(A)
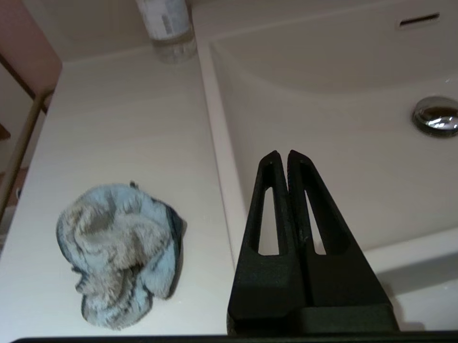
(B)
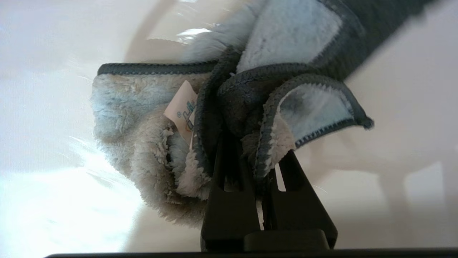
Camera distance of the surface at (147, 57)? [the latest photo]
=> 14.6 cm.
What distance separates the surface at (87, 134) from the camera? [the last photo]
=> 16.1 cm.
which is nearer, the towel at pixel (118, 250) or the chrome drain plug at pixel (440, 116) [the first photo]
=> The towel.
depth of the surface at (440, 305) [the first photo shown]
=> 21.3 cm.
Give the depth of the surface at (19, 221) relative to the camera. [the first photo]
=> 34.3 cm.
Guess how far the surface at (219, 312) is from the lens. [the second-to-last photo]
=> 24.2 cm.
